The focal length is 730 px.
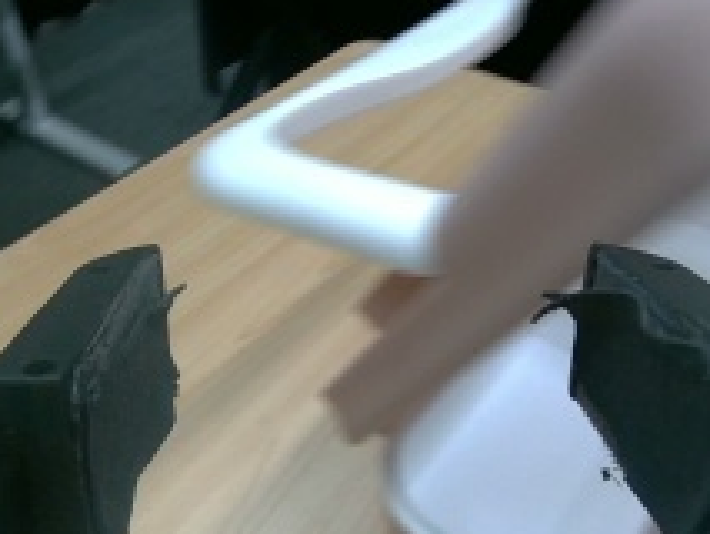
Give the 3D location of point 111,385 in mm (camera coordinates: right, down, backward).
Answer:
(-28, 13, -80)

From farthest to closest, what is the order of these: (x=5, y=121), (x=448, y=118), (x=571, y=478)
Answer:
(x=5, y=121), (x=448, y=118), (x=571, y=478)

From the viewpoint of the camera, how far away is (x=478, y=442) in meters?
0.23

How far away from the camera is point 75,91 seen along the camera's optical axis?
2.07 meters

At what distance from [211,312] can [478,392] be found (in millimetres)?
230

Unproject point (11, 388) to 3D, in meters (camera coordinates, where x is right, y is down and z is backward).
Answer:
(-0.034, 0.012, -0.069)

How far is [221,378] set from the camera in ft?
1.27

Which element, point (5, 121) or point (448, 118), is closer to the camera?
point (448, 118)

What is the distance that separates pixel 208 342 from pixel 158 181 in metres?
0.17

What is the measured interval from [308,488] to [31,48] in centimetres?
233.2

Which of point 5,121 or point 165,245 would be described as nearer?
point 165,245

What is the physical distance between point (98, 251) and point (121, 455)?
41.5 centimetres

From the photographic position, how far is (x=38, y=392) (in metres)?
0.07

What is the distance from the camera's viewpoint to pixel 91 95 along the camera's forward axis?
205.0cm

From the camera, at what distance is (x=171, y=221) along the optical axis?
1.629 feet

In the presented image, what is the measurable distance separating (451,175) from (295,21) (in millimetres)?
1039

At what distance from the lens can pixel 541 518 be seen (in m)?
0.21

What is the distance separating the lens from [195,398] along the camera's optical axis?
37.7cm

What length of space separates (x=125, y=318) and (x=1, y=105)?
2.20 m

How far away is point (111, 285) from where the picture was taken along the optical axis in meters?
0.09

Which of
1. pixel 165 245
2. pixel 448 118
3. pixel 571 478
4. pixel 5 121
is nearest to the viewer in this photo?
pixel 571 478

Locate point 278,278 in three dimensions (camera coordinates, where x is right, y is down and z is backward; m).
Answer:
(-0.048, 0.008, -0.452)
